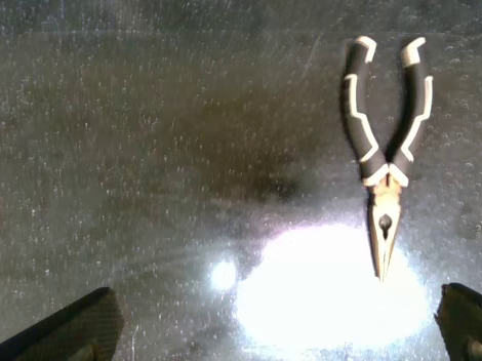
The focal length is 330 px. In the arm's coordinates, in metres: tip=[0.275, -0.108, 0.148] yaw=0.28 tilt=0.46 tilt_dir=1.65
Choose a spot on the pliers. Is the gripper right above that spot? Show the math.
Pliers: pixel (368, 142)
Spot straight below the gripper: (265, 232)
Error right in the image: about 0.072 m
Error up in the image: about 0.065 m
Image right, in the arm's axes = (cos(yaw), sin(yaw)) = (cos(0.28), sin(0.28)) = (0.961, 0.276)
Image up, in the arm's axes = (-sin(yaw), cos(yaw)) = (-0.276, 0.961)
Move = error right * image right + error up * image up = 0.072 * (0.961, 0.276) + 0.065 * (-0.276, 0.961) = (0.051, 0.082) m
Goal = tip + move = (0.275, -0.108) + (0.051, 0.082) = (0.326, -0.026) m
Distance to move = sqrt(0.051^2 + 0.082^2) = 0.097 m
Lined up (within 0.02 m)? 0.097 >= 0.02, so no
